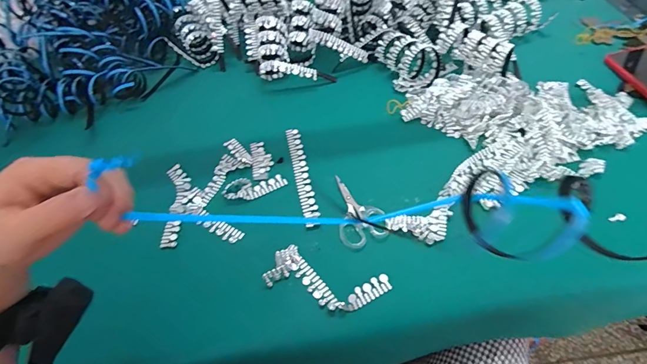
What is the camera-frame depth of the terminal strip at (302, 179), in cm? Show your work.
Edges: (290, 129), (311, 217)
Physical span across the view ≈ 13.9 cm
Span in the image = √((311 - 290)² + (217 - 129)²) = 90 px
Focal length ≈ 340 px
Depth = focal length · physical span / span in the image = 340 · 13.9 / 90 = 52.5 cm
